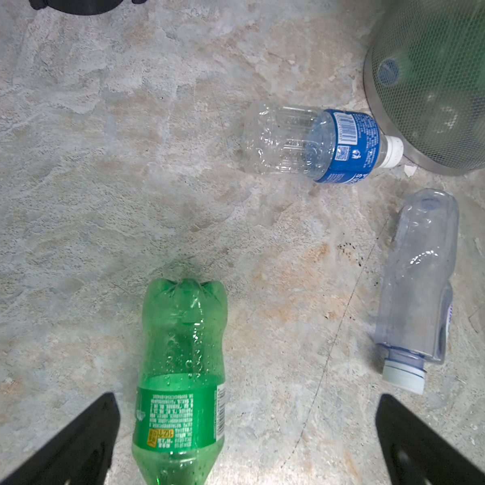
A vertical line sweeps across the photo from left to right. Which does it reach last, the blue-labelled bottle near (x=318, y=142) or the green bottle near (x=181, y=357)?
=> the blue-labelled bottle
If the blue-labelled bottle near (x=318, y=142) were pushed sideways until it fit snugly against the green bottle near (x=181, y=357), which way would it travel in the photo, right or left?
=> left
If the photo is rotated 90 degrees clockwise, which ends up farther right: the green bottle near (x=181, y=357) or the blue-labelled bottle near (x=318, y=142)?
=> the blue-labelled bottle
